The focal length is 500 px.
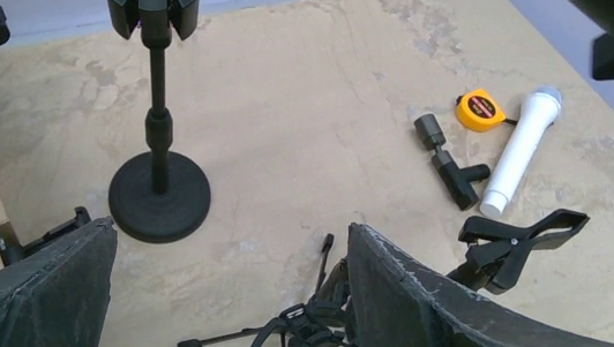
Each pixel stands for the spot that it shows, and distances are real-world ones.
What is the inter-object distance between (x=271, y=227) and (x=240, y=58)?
25.6cm

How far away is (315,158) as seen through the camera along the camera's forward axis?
615 mm

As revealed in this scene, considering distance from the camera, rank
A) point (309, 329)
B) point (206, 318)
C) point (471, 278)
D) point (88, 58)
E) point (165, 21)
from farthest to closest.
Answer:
point (88, 58)
point (206, 318)
point (471, 278)
point (309, 329)
point (165, 21)

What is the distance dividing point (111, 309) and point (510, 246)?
1.164ft

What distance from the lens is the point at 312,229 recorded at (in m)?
0.562

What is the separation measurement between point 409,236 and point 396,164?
0.099 meters

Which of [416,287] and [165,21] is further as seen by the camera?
[165,21]

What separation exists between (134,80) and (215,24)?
0.155 metres

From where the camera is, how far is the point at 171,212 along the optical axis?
515 mm

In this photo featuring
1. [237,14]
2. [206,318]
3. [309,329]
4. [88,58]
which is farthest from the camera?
[237,14]

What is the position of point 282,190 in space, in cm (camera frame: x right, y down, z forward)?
(-3.0, 2.0, 57.9)

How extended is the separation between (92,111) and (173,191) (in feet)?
0.511

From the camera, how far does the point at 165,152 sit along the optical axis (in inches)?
17.91

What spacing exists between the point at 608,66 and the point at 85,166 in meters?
0.491

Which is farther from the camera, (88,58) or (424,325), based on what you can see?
(88,58)

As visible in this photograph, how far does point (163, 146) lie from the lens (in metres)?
0.441

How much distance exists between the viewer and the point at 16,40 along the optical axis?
600mm

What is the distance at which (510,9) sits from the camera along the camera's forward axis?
878 mm

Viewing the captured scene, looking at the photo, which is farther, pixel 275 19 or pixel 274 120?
pixel 275 19

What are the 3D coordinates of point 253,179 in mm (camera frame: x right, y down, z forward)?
(-64, 6, 579)

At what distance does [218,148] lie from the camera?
0.589 meters

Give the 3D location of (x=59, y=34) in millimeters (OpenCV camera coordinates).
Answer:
(-330, -186, 623)

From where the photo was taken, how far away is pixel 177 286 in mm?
493
